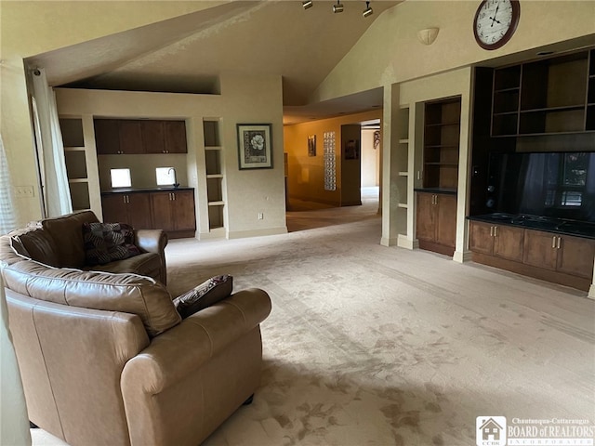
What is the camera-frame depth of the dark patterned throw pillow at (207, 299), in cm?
220.7
